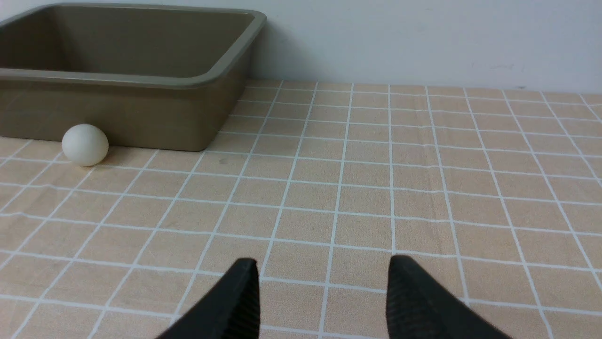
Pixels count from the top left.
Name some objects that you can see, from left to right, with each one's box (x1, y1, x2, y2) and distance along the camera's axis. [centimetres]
- brown plastic bin: [0, 3, 266, 151], 45.0 cm
- white ball: [62, 124, 109, 166], 39.8 cm

